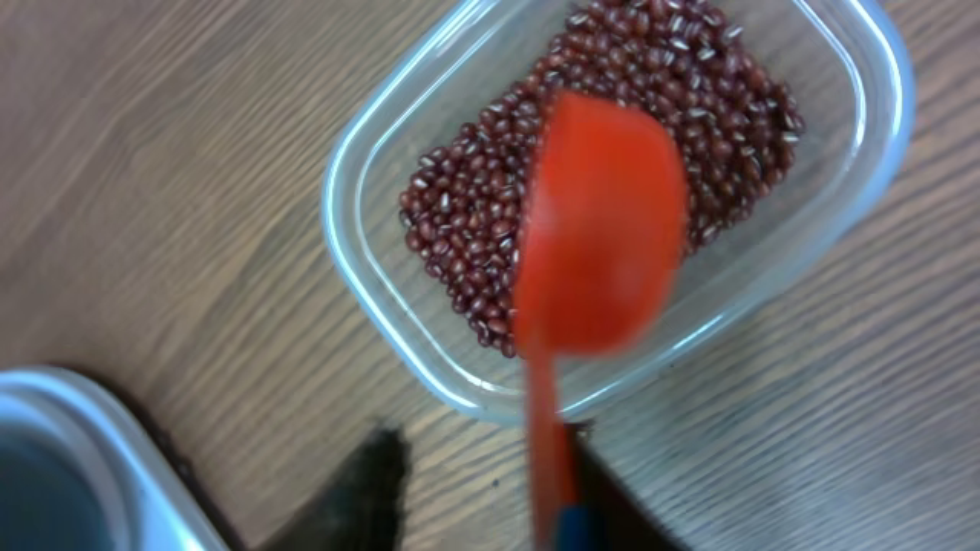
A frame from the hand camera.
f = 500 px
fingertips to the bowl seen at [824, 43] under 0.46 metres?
yes
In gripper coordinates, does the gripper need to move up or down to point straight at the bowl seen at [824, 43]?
up
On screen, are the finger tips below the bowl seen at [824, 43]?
yes
